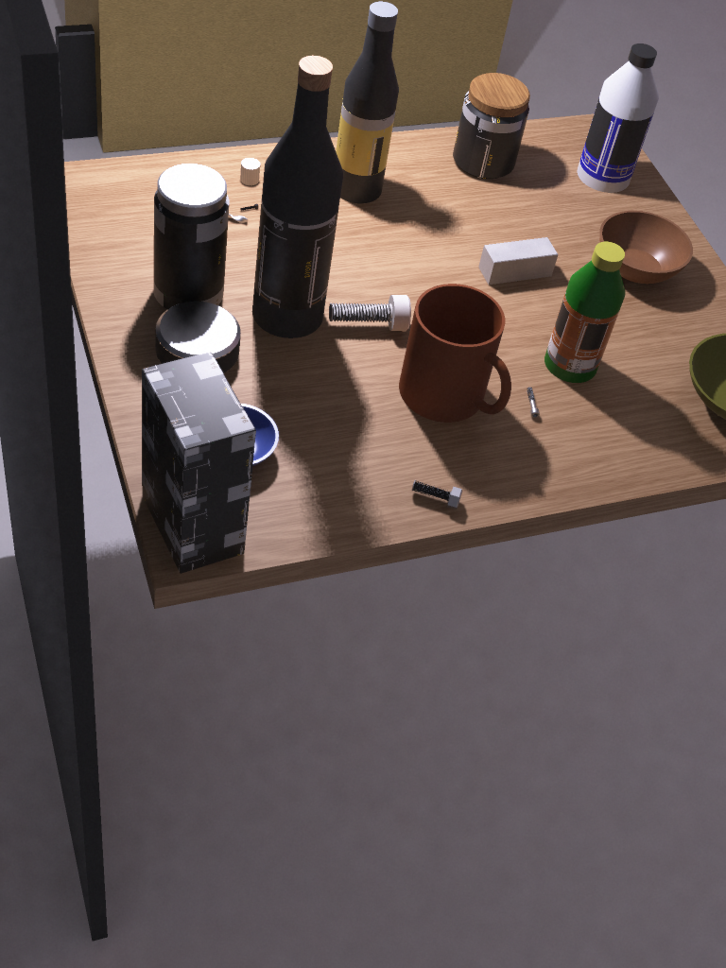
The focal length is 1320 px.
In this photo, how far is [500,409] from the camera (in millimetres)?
1294

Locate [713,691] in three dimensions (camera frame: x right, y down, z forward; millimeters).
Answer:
(548, 325, 2064)

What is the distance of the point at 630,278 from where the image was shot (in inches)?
58.45

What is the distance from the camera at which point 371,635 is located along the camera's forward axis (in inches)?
80.70

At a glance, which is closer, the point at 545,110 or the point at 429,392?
the point at 429,392

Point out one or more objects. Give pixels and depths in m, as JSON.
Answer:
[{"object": "bolt", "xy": [440, 493], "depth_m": 1.253}, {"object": "bottle", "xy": [299, 214], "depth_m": 1.255}]

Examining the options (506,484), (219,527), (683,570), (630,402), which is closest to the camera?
(219,527)

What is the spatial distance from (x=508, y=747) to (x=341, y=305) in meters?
0.845

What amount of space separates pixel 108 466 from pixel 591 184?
976mm

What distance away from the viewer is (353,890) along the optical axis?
178.4 centimetres

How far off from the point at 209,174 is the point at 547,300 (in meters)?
0.408

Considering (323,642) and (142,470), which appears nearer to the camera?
(142,470)

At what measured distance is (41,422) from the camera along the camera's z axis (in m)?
1.026

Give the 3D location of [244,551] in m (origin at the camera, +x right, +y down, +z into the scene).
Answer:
(-0.107, 0.061, 1.191)

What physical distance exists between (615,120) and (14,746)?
116.0cm

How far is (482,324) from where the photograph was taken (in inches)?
52.21

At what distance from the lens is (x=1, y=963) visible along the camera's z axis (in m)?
1.663

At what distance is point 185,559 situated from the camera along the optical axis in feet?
3.798
